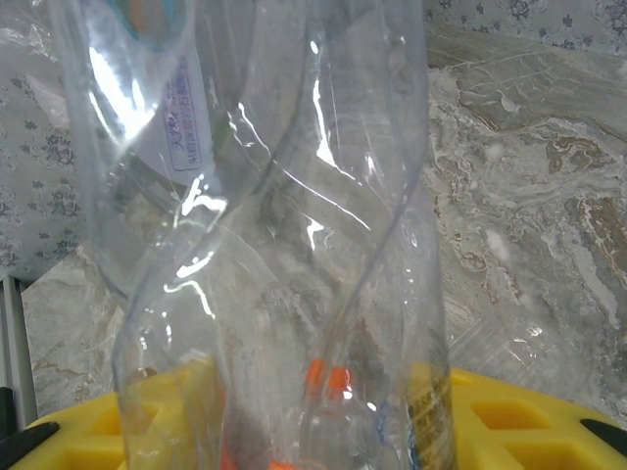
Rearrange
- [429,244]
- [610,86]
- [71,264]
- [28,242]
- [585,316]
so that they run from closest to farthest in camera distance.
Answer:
[585,316], [429,244], [610,86], [71,264], [28,242]

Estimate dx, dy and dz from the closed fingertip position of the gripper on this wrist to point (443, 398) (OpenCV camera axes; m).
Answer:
(0.023, -0.005, -0.023)

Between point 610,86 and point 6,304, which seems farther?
point 6,304

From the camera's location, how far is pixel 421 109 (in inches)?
18.13

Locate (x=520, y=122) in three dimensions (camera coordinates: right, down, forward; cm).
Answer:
(21.4, -11.7, 39.4)

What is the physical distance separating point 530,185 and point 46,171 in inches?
24.38

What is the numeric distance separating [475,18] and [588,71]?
0.19 m

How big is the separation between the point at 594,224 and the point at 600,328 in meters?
0.09

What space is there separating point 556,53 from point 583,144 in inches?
5.77

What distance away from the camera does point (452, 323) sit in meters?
0.30

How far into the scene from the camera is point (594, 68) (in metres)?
0.40

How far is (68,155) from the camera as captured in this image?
21.71 inches

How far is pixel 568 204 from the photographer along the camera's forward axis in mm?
326

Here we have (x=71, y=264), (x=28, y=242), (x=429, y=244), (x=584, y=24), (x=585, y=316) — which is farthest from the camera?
(x=28, y=242)

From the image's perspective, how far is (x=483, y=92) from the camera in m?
0.44

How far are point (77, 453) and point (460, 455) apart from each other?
0.06 meters

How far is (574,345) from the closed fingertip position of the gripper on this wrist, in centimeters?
25.5

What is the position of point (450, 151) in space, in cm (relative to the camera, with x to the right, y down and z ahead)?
(14.4, -9.0, 40.7)

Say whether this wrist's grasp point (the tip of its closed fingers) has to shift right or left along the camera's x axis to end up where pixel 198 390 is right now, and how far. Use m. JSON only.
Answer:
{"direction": "left", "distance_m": 0.025}

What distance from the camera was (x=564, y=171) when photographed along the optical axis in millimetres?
344

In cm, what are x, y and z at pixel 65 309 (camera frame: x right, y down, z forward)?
(-32.3, 9.6, 49.0)

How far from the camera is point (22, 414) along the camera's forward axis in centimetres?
41.9

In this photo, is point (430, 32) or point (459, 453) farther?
point (430, 32)

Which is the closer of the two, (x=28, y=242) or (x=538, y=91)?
(x=538, y=91)

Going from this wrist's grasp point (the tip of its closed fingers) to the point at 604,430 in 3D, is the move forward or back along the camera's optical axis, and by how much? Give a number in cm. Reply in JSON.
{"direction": "back", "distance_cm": 3.5}

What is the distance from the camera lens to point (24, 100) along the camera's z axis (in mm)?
489

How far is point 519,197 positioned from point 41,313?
589mm
